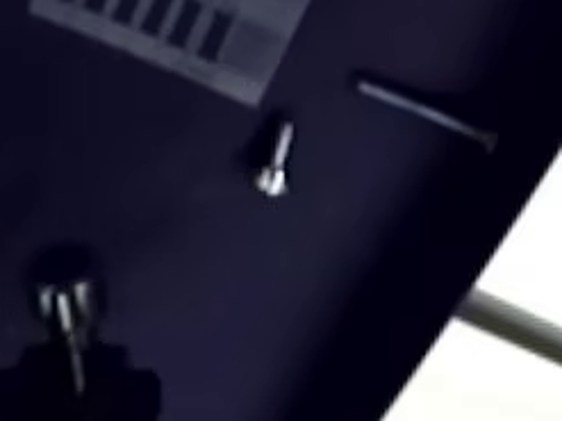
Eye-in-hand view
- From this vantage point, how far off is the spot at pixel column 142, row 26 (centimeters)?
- Approx. 16.9 centimeters.
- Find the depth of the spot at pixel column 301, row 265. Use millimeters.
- Approx. 192 millimeters.
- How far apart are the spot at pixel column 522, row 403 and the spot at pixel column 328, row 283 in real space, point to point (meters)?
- Approx. 0.068 meters.
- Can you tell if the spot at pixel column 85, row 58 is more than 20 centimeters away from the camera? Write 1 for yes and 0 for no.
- 0
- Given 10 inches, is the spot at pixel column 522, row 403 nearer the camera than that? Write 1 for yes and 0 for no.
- 1
